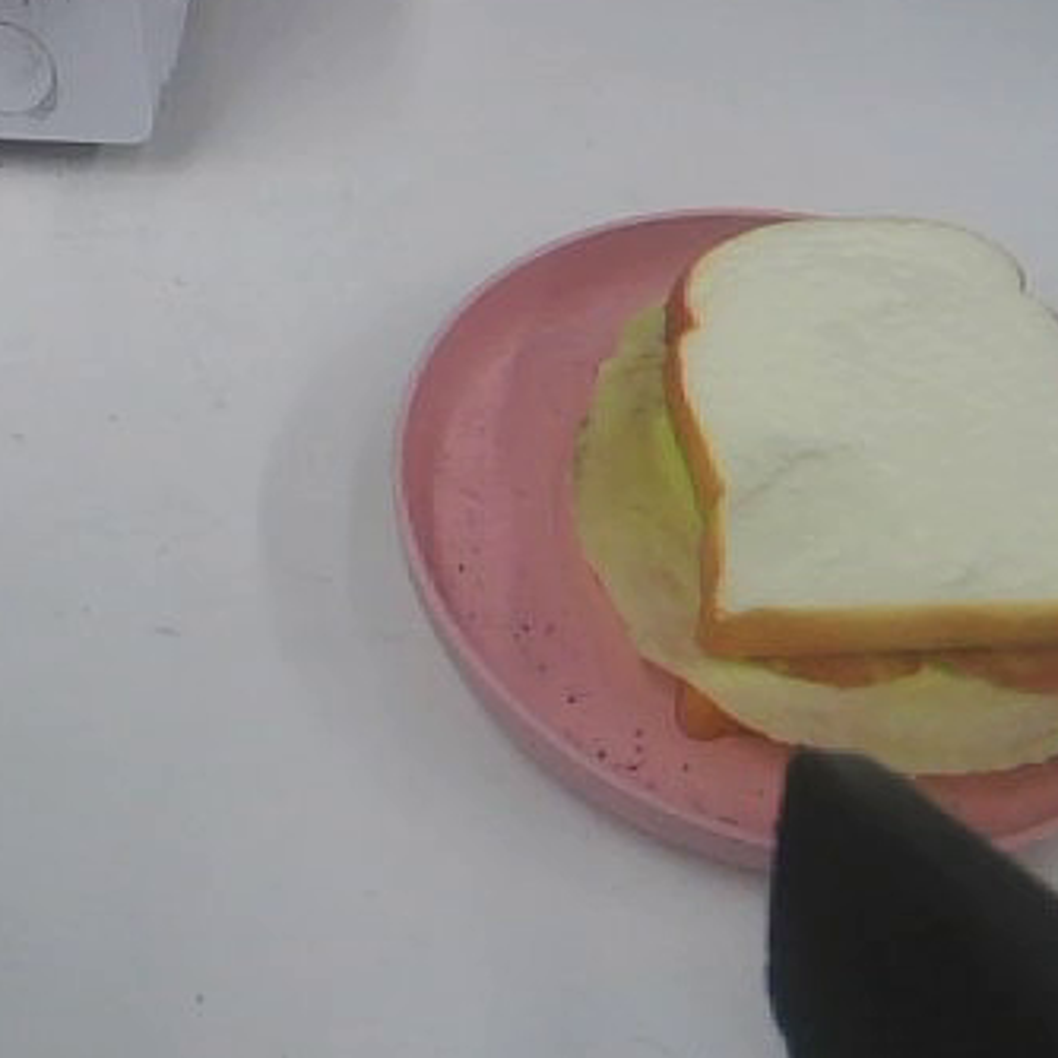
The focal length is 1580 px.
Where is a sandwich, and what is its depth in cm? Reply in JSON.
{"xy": [863, 517], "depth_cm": 37.5}
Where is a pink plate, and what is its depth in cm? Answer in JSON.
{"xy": [517, 606], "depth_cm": 42.0}
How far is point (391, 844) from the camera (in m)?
0.382
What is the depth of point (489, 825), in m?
0.385
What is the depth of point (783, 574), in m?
0.367
